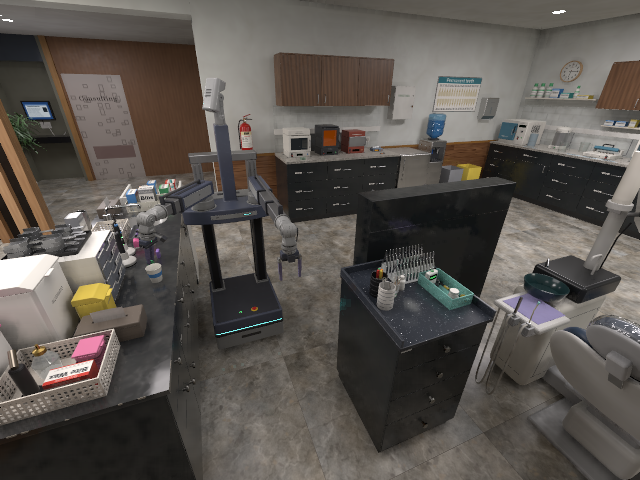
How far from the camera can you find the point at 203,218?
1.794 meters

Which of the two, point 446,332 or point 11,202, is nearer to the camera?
point 446,332

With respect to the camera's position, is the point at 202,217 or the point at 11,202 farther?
the point at 11,202

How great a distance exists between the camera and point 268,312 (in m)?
2.102

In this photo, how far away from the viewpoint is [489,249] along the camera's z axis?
84.21 inches

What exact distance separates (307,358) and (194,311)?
2.848 ft

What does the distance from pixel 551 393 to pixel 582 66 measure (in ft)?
17.053

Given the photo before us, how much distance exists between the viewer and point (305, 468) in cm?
146.1

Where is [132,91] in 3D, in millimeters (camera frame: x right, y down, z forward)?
(-3581, -2836, 5595)

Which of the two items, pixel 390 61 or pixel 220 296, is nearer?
pixel 220 296

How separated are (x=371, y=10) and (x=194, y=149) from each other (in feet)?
14.400

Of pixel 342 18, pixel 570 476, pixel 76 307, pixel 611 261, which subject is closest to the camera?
pixel 76 307

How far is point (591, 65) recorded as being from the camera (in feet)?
14.499

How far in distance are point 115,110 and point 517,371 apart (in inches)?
283.67

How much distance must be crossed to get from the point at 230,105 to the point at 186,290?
2.806 meters

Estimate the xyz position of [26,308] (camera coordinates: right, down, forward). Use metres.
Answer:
(-0.925, 0.216, 0.923)

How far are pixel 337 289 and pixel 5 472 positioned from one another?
2230mm

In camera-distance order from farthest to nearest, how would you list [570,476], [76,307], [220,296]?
[220,296] → [570,476] → [76,307]

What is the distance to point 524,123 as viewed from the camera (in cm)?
496.3

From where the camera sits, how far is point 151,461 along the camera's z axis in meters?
1.017

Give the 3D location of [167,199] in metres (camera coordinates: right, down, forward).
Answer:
(-0.797, -0.212, 1.531)

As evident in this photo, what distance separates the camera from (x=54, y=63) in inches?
198.78

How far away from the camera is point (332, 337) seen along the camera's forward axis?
7.349 ft
